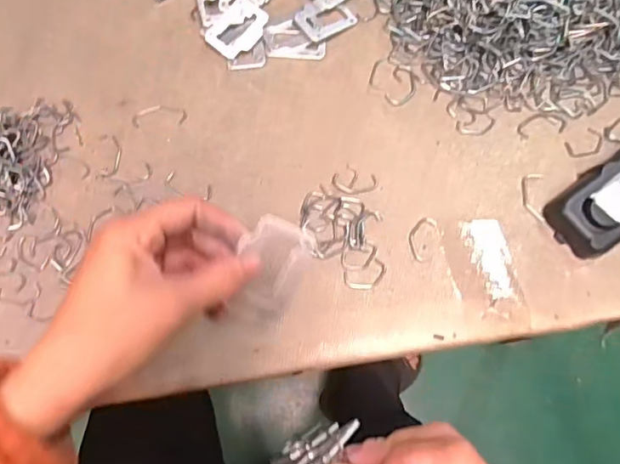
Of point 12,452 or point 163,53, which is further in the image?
point 163,53

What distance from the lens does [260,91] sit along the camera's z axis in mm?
439

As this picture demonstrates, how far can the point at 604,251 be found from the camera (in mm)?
407

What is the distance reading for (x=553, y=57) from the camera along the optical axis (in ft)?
1.51

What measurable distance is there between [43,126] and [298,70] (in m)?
0.22

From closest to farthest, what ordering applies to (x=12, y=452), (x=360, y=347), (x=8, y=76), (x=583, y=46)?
(x=12, y=452)
(x=360, y=347)
(x=8, y=76)
(x=583, y=46)

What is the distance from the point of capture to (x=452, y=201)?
1.389 ft

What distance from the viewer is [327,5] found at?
46.6cm

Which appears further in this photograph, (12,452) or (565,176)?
(565,176)

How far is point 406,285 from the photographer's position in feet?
1.30

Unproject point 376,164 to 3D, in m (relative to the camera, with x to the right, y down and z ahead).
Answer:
(0.050, -0.055, 0.429)

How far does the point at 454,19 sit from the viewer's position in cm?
46.2

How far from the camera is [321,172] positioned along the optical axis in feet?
1.38

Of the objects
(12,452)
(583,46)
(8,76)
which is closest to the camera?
(12,452)

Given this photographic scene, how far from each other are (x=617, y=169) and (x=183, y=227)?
32.8 cm

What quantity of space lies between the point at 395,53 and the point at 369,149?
94mm

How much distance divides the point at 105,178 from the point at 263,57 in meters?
0.17

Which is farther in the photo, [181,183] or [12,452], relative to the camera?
[181,183]

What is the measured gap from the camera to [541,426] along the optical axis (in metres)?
1.20

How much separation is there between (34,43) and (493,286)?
0.44 meters

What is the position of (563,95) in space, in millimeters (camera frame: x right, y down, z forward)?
(204, -113, 460)

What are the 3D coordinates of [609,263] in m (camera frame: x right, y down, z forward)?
(0.215, 0.022, 0.421)

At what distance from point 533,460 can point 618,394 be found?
0.22 m
